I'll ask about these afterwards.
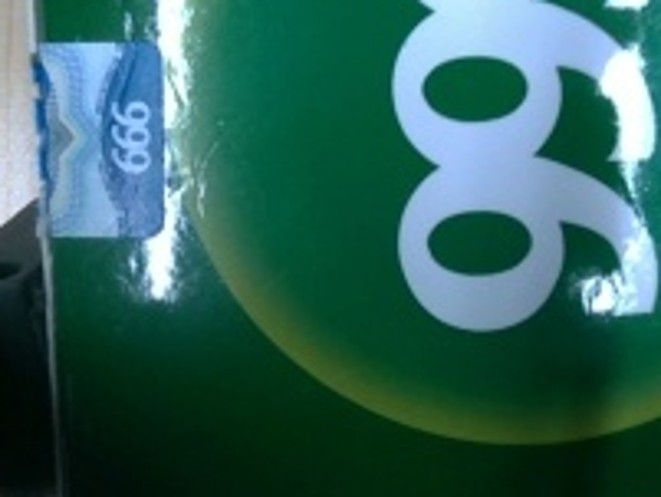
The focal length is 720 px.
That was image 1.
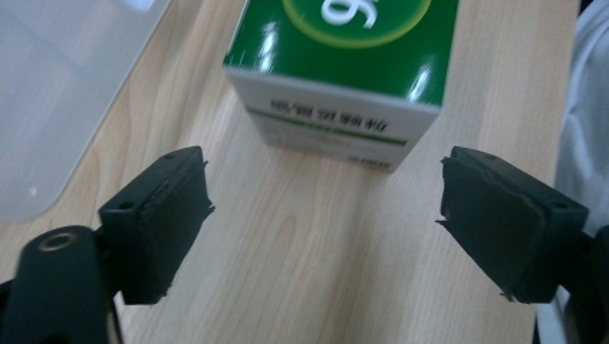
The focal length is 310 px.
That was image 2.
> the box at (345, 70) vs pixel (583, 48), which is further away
pixel (583, 48)
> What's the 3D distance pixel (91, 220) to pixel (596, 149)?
0.308m
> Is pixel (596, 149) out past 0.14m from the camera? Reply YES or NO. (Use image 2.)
YES
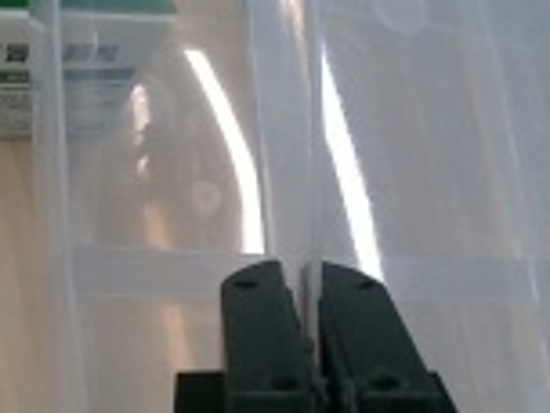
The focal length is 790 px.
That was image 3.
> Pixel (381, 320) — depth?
0.095m
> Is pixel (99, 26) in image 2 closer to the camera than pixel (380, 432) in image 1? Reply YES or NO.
NO
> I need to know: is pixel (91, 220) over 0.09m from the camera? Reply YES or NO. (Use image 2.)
YES
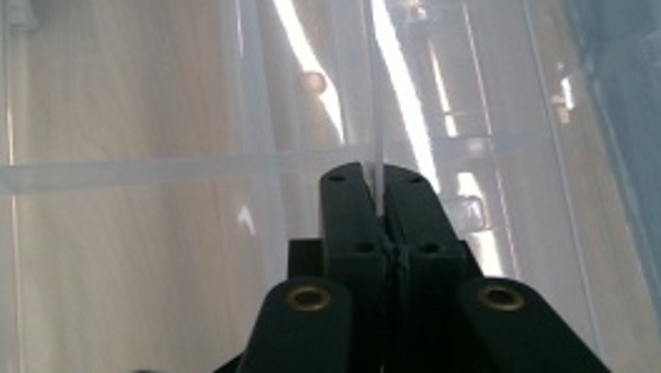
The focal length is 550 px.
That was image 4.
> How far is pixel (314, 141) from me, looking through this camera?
0.291m
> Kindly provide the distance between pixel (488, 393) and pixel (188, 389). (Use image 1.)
0.027m
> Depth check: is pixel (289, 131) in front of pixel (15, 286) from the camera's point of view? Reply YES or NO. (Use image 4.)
NO
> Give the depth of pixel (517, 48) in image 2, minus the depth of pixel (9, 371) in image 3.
-0.079m
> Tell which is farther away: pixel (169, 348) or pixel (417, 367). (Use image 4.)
pixel (169, 348)
